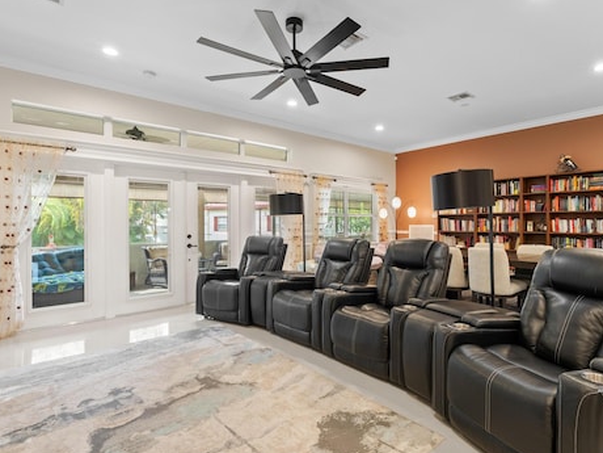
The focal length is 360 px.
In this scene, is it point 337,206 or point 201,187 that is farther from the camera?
point 337,206

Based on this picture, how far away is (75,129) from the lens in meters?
4.73

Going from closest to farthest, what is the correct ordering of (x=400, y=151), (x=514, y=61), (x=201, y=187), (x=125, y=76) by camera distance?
(x=514, y=61), (x=125, y=76), (x=201, y=187), (x=400, y=151)

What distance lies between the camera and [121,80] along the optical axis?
15.8 ft

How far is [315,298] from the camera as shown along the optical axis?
3.45 meters

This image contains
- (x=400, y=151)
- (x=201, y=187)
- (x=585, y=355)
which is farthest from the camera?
(x=400, y=151)

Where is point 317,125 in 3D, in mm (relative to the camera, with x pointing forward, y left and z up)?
(6753, -327, 1878)

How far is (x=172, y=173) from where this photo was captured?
5462 mm

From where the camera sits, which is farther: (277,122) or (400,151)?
(400,151)

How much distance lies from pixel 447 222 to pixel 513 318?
5.48m

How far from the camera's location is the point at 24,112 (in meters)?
4.43

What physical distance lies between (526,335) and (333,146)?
580 cm

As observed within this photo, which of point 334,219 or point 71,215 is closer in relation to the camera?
point 71,215

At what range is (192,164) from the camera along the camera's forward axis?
5.54 meters

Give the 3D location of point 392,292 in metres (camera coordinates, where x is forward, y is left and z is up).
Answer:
(3.31, -0.85, -0.60)

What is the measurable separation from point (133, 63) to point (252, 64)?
4.46 feet

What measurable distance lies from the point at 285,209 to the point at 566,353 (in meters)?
3.81

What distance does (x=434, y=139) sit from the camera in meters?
7.64

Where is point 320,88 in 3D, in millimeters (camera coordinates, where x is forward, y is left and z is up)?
(4959, -276, 1882)

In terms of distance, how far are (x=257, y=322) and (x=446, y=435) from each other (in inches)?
102

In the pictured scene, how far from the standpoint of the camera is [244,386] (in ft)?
9.09

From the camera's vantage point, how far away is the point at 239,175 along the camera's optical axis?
6.09 meters

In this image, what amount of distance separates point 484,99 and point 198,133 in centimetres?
431
